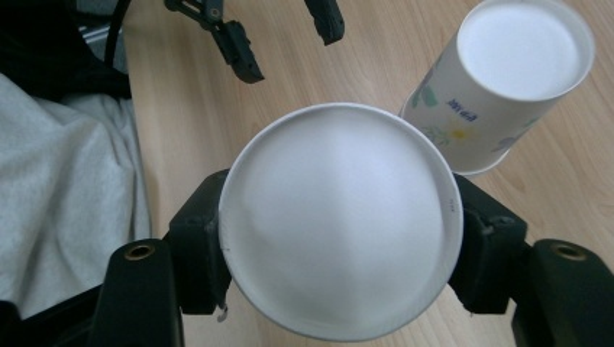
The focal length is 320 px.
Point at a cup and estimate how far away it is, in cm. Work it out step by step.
Pixel: (514, 61)
Edge pixels: (456, 33), (540, 117)
Span in pixels = √((540 - 456)² + (117 - 33)²) = 119 px
True span ≈ 5.6 cm
Distance = focal length · true span / span in pixels = 320 · 5.6 / 119 = 15.1 cm
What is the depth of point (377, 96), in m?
0.328
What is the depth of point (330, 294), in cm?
7.6
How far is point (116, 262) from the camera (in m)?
0.063
